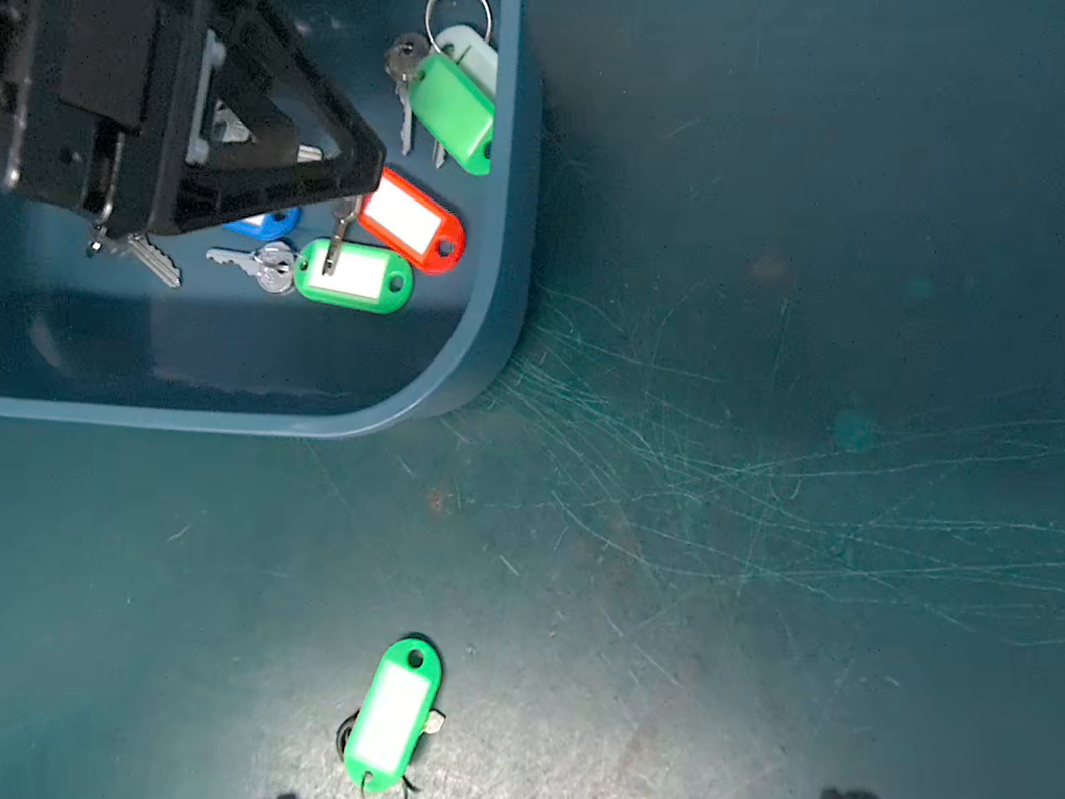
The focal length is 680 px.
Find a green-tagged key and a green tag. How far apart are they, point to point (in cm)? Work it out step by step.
Green-tagged key: pixel (374, 276), depth ≈ 25.3 cm
Green tag: pixel (394, 715), depth ≈ 24.0 cm
Gap in the image plane ≈ 14.8 cm
Depth gap = 25.3 − 24.0 = 1.3 cm
Total distance = √(gap in the image plane² + depth gap²) = √(14.8² + 1.3²) = 14.9 cm
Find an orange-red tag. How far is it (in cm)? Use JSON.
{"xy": [414, 226], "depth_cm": 25.0}
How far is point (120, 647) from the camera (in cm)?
27.8
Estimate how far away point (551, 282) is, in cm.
24.2
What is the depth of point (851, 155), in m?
0.220
